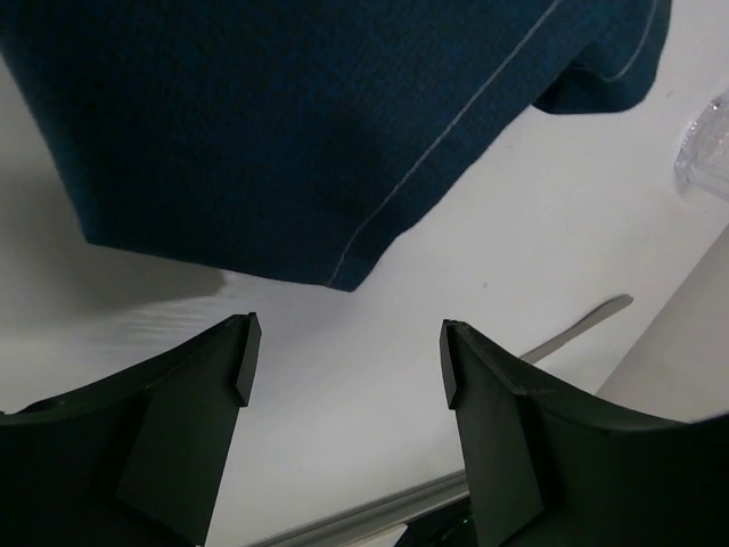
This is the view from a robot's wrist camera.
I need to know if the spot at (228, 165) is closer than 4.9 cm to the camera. no
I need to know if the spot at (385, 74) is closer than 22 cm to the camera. yes
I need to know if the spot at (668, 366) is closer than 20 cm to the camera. no
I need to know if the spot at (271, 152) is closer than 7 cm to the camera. no
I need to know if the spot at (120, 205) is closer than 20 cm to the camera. yes
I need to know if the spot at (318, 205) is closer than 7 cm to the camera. no
